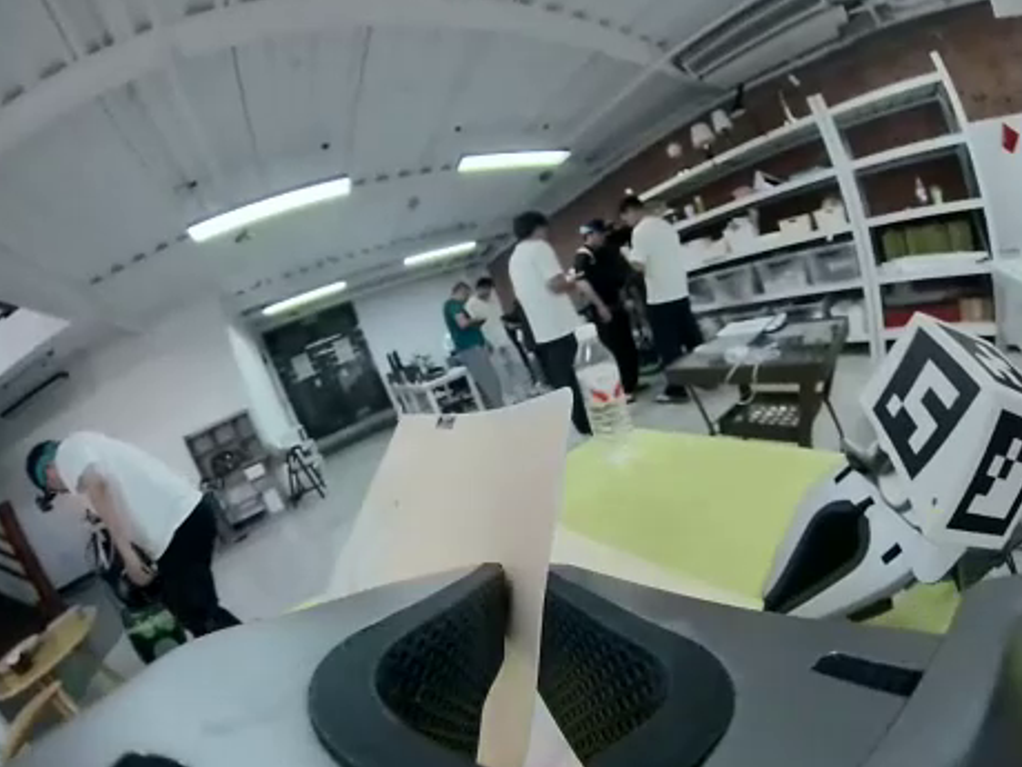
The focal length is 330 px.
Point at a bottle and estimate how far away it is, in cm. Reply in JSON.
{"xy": [607, 403], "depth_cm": 50.6}
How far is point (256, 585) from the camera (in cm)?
209.6
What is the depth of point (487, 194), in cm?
428.0
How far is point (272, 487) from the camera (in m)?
3.343
